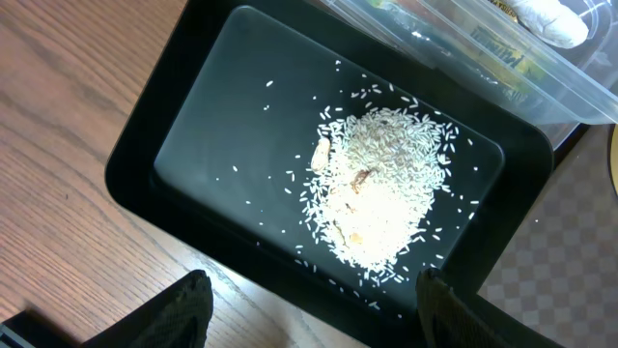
Measured from the camera, pixel x=531, y=266 is 25 centimetres away.
The camera is separated from pixel x=64, y=113 by 26 centimetres.
The depth at pixel x=168, y=56 is 22 centimetres.
In this image, the depth of pixel x=206, y=188 is roughly 26 centimetres.
The z-distance from the camera to pixel x=37, y=127 is 26 centimetres.
Relative to the camera, pixel x=290, y=289 sits at a depth of 23 centimetres.
The estimated distance from pixel x=64, y=113 to pixel x=226, y=169 is 15 centimetres.
